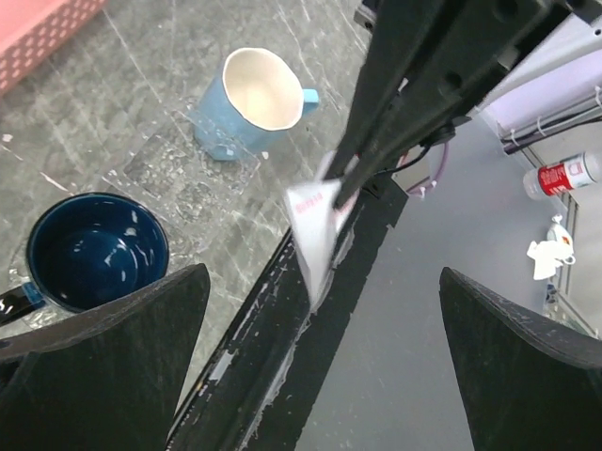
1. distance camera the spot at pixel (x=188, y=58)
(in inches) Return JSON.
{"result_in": 18.8}
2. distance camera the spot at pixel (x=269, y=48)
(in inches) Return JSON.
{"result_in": 21.4}
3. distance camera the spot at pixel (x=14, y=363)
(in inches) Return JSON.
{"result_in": 2.6}
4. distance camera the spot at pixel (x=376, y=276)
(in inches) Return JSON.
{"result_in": 21.0}
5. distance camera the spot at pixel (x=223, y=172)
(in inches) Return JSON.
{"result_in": 18.3}
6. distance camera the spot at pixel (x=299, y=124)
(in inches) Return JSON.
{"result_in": 21.2}
